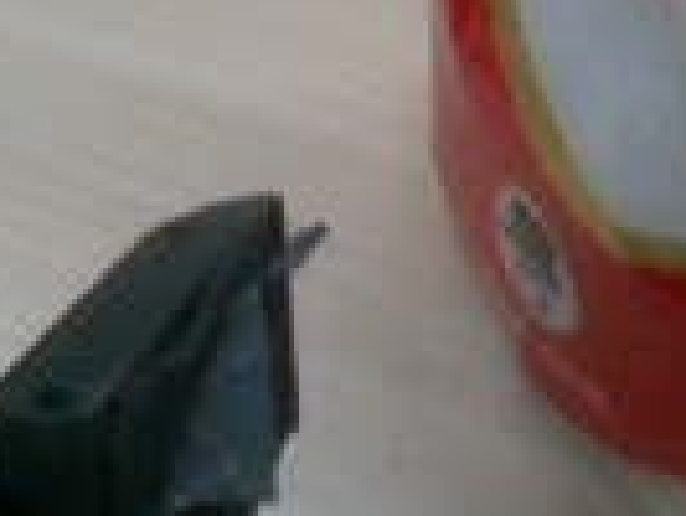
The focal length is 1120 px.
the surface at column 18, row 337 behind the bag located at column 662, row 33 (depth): 9.5 centimetres.
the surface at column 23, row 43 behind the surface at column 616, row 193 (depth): 13.4 centimetres.
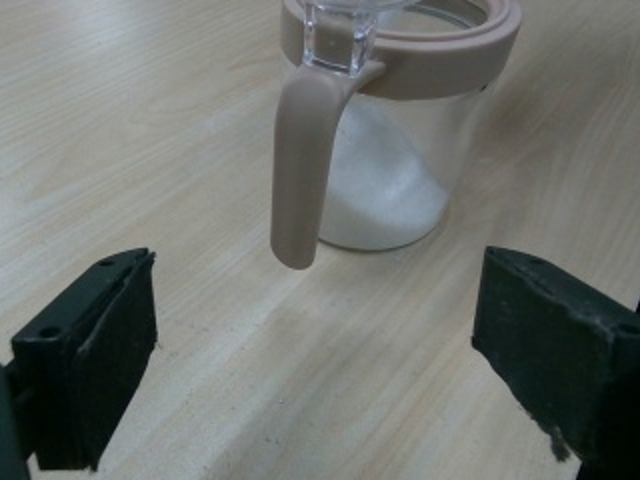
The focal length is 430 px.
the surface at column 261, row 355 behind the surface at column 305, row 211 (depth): 2.1 centimetres.
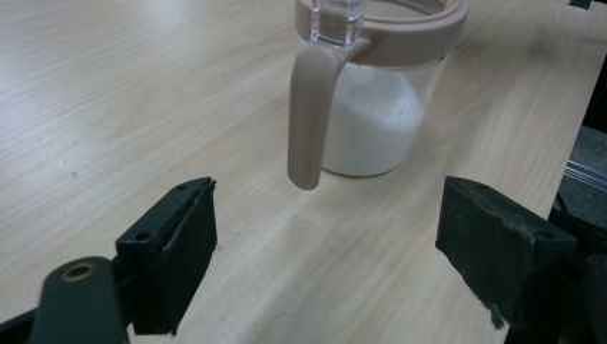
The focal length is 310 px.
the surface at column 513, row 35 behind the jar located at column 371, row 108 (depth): 17.8 centimetres.
